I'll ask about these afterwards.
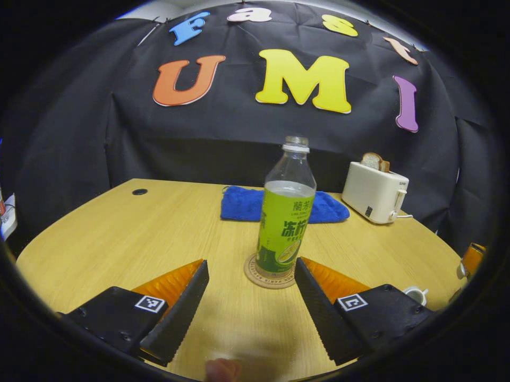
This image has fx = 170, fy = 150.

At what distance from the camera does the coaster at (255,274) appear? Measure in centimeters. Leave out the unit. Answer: 19.5
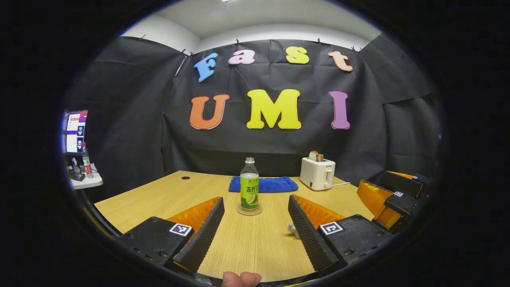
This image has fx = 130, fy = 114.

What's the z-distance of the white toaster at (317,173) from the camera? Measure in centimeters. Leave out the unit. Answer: 47.9
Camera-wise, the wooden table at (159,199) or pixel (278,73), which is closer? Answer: wooden table at (159,199)
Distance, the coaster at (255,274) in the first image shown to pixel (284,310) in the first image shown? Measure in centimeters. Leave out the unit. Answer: 6.7
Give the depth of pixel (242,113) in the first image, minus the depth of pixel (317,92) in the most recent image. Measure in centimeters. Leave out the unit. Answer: -19.5
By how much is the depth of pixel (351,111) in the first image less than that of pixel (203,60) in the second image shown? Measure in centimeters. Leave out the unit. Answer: 38.9
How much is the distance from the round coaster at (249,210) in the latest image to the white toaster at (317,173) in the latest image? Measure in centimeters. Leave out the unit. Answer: 32.6
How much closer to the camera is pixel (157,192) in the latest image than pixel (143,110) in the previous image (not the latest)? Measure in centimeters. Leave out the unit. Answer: 10.2
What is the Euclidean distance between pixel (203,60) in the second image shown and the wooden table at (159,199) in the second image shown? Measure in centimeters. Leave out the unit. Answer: 121.4
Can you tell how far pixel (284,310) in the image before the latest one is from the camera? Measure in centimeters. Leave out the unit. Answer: 14.2
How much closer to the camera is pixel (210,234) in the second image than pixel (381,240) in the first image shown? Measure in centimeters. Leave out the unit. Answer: 20.0
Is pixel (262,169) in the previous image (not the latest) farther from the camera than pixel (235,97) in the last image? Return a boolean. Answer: False
